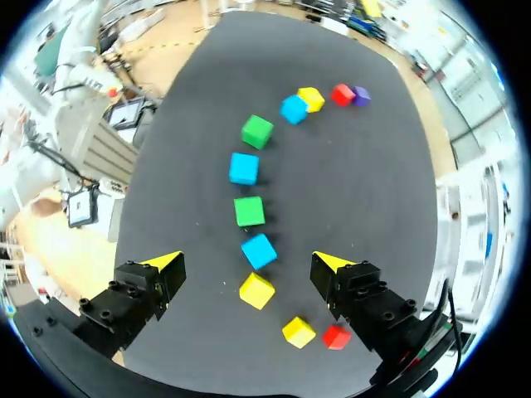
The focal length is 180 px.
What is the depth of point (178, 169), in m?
0.23
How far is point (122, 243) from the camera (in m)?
0.20
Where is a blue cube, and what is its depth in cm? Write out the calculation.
Position in the image: (259, 251)
Edge pixels: (246, 259), (270, 244)
Size in the image = √((270 − 246)² + (259 − 244)²) = 28 px
Actual size ≈ 3.1 cm
Distance from the camera = focal length × actual size ÷ size in the image = 180 × 3.1 ÷ 28 = 19.9 cm
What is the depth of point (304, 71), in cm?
28.9
